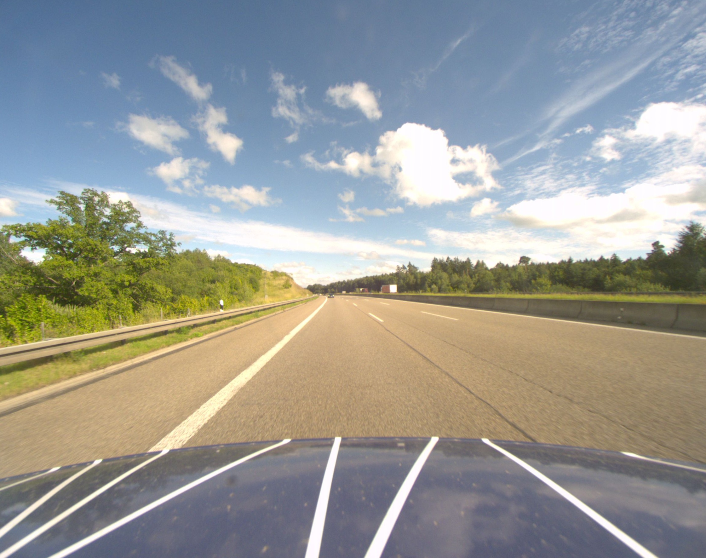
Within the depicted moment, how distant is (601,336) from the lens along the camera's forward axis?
366 inches

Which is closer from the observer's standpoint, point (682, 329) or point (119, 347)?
point (119, 347)

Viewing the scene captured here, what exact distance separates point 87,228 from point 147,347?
135 feet

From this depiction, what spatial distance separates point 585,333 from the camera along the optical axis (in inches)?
392

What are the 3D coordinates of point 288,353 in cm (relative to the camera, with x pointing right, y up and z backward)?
(-181, -207, -772)

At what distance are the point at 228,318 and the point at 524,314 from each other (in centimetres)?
1602

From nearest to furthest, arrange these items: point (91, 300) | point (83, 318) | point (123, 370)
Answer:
point (123, 370) < point (83, 318) < point (91, 300)

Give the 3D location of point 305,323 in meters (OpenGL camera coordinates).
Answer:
(-2.66, -2.43, -15.40)

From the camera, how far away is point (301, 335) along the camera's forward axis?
11.1 metres

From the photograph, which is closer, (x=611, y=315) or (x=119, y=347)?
(x=119, y=347)

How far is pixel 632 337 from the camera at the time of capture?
8.87m

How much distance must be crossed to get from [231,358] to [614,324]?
13767mm

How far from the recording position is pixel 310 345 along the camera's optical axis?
28.8 ft

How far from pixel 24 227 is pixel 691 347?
45.7 meters

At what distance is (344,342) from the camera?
921cm

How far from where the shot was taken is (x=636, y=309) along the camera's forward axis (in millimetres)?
10831

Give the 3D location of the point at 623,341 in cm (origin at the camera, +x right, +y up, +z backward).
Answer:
(758, -177, -842)

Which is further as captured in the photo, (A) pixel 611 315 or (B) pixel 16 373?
(A) pixel 611 315

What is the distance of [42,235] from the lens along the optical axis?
26587 millimetres

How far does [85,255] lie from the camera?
3528 centimetres

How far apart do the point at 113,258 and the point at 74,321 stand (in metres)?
23.8

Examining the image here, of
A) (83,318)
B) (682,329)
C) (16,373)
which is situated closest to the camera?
(16,373)

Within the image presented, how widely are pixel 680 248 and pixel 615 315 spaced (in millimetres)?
85762
